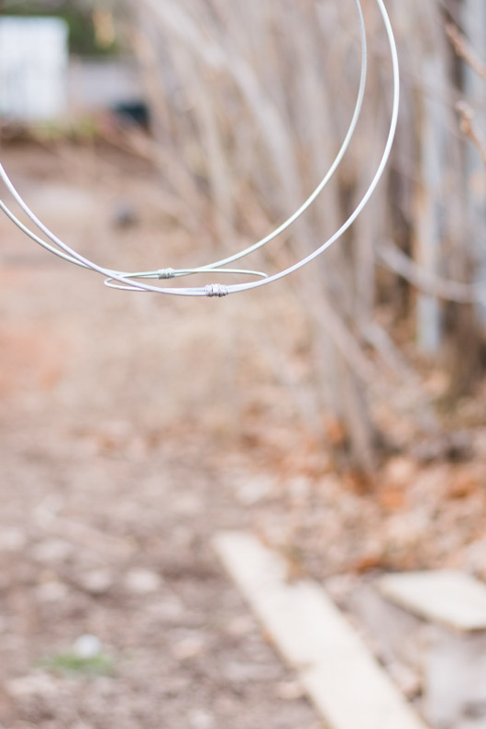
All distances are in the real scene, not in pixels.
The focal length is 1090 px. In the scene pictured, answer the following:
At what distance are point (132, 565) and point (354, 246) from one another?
7.00 feet

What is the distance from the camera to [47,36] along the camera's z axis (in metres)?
25.0

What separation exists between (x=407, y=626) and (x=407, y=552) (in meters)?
0.81

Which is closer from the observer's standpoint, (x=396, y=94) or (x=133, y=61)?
(x=396, y=94)

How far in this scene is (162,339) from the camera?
822 cm

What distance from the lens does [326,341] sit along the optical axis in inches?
214

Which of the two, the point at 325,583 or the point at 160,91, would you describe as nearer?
the point at 325,583

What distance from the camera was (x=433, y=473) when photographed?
5.42 m

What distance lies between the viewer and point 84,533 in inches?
206

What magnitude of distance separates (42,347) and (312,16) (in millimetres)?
4409

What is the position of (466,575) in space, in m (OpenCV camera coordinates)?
(0.86, 0.81, 4.34)

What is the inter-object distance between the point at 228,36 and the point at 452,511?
8.45ft

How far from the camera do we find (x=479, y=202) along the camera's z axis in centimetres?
569

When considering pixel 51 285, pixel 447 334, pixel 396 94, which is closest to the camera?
pixel 396 94

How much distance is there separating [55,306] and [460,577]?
6.21m

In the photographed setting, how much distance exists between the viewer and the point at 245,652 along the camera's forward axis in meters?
4.16

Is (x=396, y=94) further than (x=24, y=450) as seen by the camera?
No

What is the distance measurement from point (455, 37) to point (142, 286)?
94 cm

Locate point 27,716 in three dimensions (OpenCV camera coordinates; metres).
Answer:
(-0.69, 1.12, 3.61)

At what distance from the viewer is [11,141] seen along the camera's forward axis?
1931 cm

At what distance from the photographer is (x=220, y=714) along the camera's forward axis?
3705 millimetres

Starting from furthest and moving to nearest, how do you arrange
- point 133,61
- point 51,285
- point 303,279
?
1. point 133,61
2. point 51,285
3. point 303,279

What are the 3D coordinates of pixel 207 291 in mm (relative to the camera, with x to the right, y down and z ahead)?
(-50, -103, 1523)
